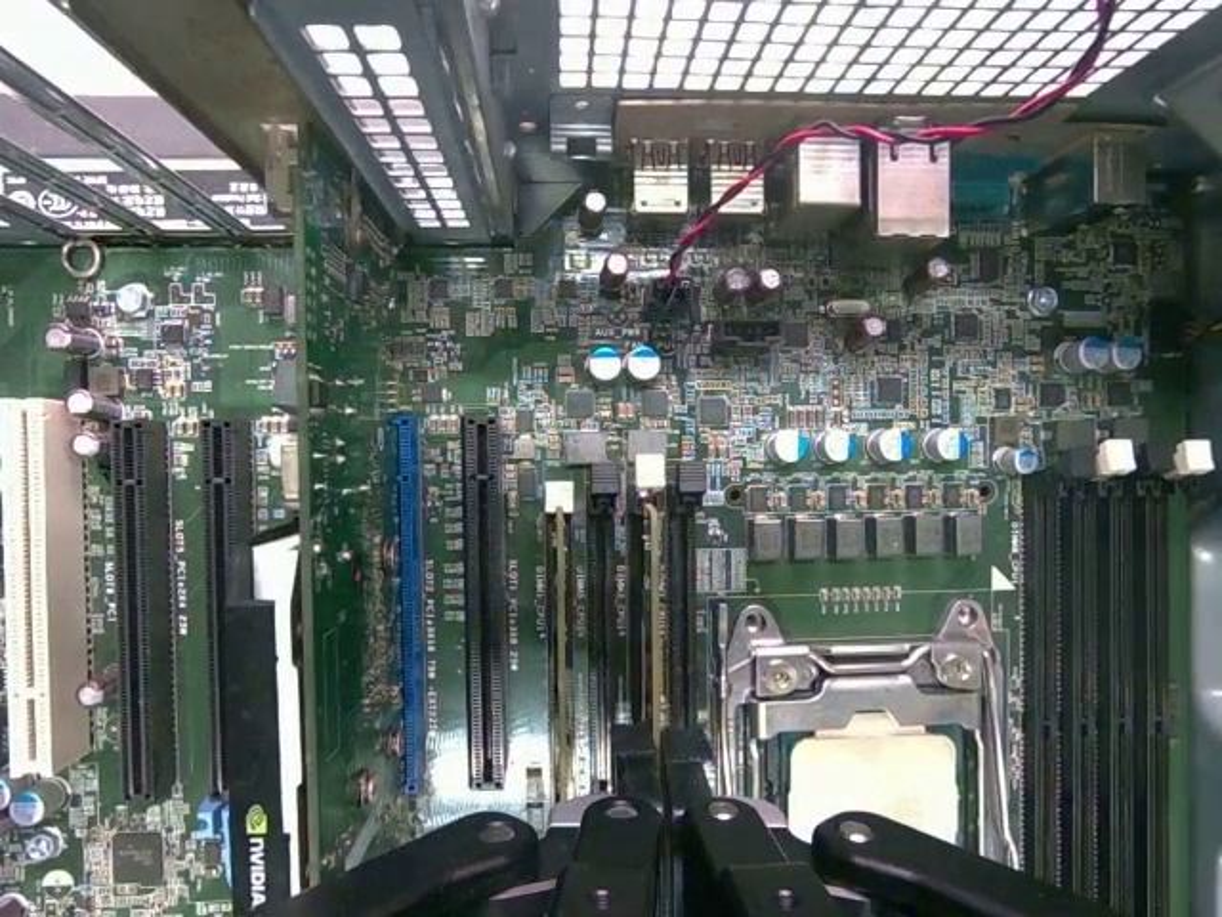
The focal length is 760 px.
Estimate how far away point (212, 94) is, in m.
0.107
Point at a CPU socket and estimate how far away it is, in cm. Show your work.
Pixel: (869, 765)
Edges: (719, 738), (1007, 731)
Size in pixels = sqrt((1007 - 719)^2 + (738 - 731)^2) = 288 px
True size: about 7.7 cm
Depth = focal length * true size / size in pixels = 760 * 7.7 / 288 = 20.3 cm
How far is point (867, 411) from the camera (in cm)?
19.4
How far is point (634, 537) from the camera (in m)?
0.188
